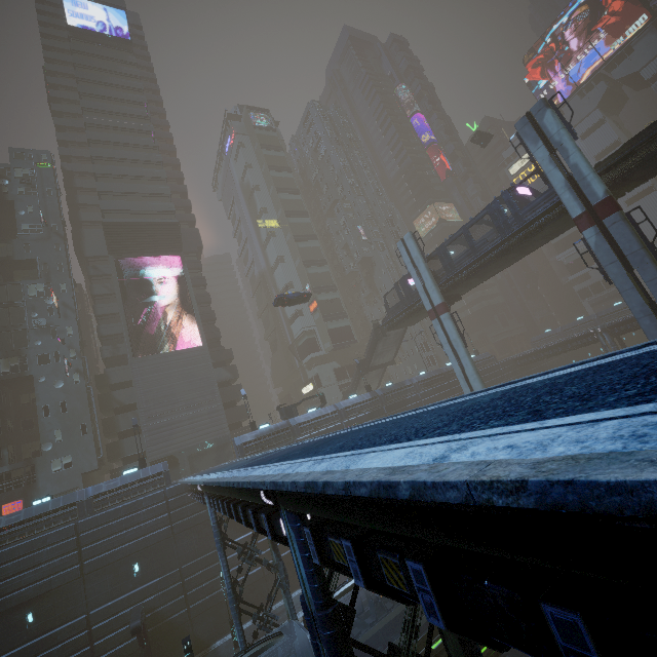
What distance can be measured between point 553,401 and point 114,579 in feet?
108

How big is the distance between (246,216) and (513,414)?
81.3 metres

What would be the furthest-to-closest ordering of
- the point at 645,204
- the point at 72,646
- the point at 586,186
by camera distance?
the point at 645,204
the point at 72,646
the point at 586,186

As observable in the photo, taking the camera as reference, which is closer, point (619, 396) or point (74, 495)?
point (619, 396)

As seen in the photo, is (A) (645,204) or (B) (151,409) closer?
(B) (151,409)

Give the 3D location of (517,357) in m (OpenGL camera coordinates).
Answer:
(30.38, -4.69, -52.69)

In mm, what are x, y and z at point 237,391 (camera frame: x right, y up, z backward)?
(-12990, -9027, -46969)

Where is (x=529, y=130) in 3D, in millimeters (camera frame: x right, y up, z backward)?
(13717, 13507, -22453)

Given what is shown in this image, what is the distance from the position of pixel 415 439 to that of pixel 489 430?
106 centimetres

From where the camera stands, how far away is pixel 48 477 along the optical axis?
111ft

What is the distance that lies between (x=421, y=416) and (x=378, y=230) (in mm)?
72288

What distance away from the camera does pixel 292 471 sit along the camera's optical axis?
508 cm

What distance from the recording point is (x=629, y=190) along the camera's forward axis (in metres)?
22.8

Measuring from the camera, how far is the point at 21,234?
136 feet

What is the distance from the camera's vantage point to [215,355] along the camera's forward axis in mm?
47562

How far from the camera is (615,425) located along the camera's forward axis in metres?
1.68

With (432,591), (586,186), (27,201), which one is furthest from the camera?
(27,201)

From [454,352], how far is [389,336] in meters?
13.3

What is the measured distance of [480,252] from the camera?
28203 millimetres

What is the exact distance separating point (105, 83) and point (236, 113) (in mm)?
33013

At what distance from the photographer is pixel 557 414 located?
238 cm

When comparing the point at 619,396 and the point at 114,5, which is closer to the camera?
the point at 619,396

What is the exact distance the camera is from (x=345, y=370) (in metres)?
62.6
